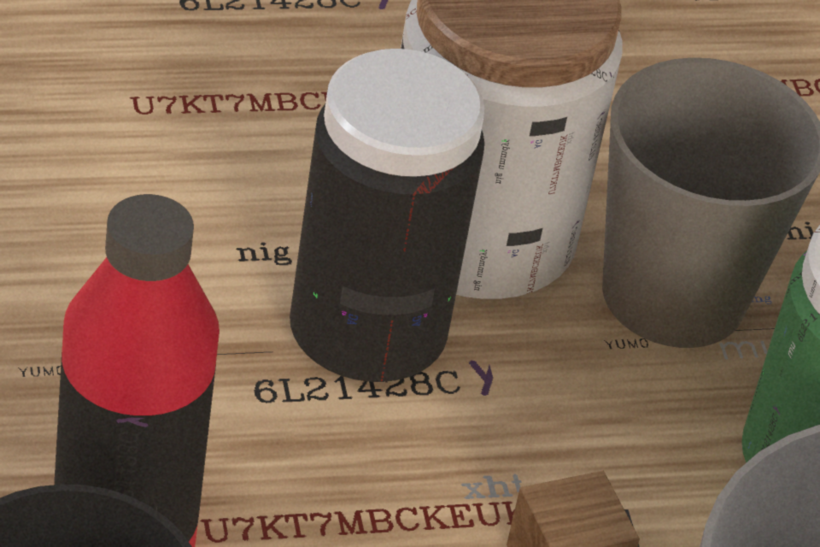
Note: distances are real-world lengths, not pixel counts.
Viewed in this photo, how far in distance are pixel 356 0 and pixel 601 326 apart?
9.04 inches

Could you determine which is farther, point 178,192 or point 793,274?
point 178,192

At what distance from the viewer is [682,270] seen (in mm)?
1167

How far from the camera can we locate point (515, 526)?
1105 millimetres

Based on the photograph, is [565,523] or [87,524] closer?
[87,524]

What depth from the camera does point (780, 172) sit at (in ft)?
3.932

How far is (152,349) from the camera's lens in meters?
0.991

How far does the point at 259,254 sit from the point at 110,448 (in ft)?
0.696

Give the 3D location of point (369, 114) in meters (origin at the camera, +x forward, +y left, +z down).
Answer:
(1.088, 0.016, -0.061)

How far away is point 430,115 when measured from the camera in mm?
1092

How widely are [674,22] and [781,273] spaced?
171 millimetres

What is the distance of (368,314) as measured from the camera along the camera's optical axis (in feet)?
3.725

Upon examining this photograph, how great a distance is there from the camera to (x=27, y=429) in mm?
1129

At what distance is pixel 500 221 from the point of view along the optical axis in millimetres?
1173

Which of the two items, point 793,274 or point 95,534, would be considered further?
point 793,274

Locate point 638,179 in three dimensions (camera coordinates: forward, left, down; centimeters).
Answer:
(114.3, -9.2, -3.8)

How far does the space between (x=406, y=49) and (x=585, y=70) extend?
0.074 m

